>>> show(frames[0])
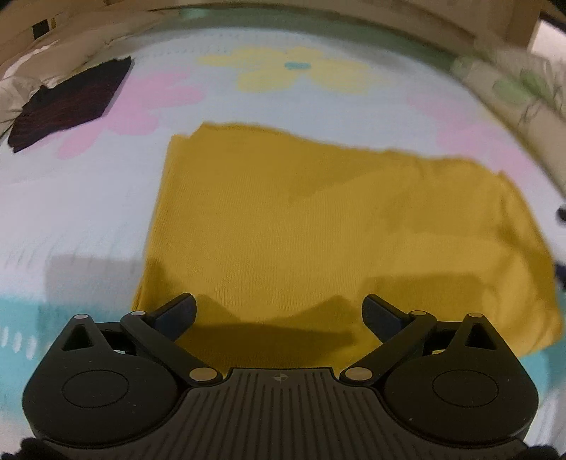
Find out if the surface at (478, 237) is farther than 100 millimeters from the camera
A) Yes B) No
A
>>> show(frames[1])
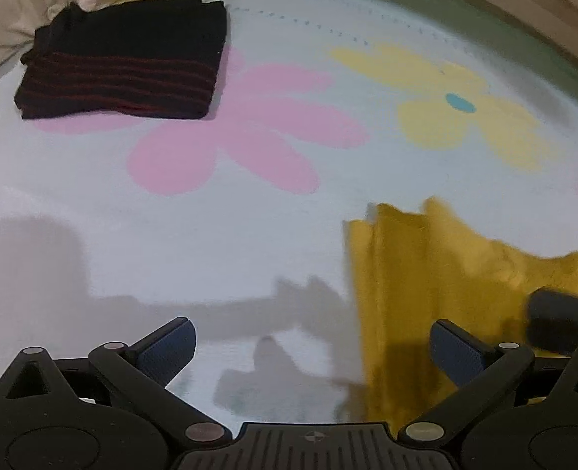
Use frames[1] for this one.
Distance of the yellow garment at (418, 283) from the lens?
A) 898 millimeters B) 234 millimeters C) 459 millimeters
B
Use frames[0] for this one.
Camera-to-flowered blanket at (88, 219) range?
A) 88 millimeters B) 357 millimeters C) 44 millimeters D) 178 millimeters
D
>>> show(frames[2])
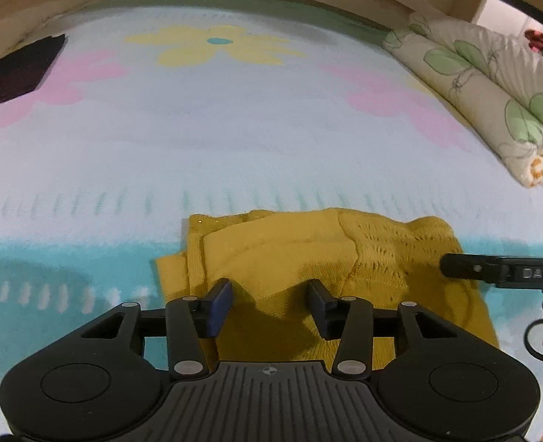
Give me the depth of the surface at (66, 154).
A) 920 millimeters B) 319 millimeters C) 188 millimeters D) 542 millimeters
C
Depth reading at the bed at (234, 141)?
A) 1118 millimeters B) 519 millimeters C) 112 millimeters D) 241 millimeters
D
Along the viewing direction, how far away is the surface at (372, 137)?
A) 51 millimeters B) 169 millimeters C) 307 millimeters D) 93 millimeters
C
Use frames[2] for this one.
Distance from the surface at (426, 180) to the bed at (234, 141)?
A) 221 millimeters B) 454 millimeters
A
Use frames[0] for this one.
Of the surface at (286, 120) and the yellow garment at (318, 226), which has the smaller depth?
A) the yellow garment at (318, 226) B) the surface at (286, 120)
A
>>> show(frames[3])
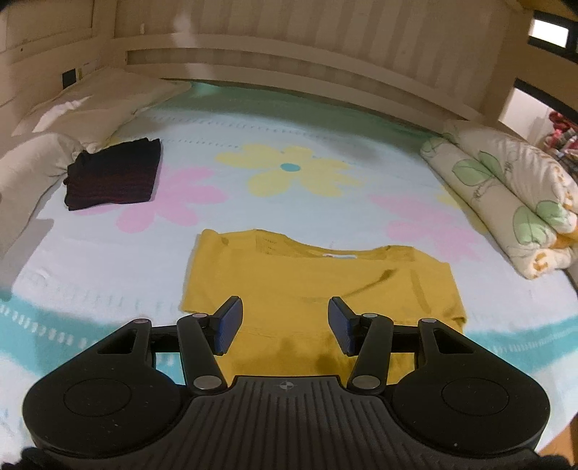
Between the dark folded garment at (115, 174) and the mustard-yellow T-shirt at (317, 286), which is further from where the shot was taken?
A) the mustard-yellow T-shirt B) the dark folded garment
B
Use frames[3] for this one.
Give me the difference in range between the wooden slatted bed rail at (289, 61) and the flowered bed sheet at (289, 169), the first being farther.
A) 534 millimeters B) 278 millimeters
B
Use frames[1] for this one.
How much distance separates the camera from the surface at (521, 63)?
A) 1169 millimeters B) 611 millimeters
B
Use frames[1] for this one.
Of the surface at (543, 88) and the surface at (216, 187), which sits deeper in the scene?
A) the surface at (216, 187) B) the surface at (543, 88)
B
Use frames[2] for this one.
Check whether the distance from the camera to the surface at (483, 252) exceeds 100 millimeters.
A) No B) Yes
B
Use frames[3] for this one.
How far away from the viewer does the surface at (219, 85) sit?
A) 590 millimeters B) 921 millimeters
B
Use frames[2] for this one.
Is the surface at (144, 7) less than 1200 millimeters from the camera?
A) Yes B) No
A
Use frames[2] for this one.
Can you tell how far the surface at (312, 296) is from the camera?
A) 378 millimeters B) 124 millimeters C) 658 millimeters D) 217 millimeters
B
